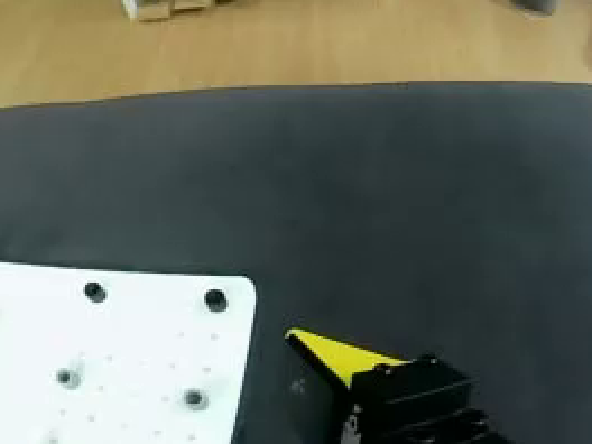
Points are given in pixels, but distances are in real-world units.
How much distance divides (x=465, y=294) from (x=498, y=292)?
23 mm

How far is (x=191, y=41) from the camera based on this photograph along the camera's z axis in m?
1.72

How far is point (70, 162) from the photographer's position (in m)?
0.37

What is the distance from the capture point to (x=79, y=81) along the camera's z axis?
1.67 meters

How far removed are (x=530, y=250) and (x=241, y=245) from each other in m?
0.20

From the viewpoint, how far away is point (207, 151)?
14.14 inches

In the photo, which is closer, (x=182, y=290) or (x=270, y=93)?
(x=182, y=290)

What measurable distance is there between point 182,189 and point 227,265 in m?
0.08

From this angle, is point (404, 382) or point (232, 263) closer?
point (404, 382)

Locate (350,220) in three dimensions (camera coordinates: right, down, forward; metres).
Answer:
(0.036, 0.000, 0.311)

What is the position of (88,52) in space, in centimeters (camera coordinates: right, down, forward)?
(-84.9, -72.3, 177.6)

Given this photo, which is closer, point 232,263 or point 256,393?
point 256,393

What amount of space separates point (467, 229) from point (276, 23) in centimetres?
162.3

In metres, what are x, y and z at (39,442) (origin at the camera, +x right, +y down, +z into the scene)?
(-0.140, 0.138, 0.232)

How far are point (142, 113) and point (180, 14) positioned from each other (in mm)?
1682

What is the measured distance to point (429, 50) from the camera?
5.057ft

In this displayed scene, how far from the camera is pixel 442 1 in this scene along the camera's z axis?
169.5 centimetres

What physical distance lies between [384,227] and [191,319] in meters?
0.13

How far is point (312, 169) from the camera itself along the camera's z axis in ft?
1.11

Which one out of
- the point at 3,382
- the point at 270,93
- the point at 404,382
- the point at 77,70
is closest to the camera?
the point at 404,382

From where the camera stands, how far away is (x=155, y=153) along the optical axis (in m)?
0.36

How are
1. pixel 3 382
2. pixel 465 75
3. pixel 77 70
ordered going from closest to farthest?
pixel 3 382 < pixel 465 75 < pixel 77 70

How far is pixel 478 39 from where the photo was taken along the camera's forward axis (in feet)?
5.09
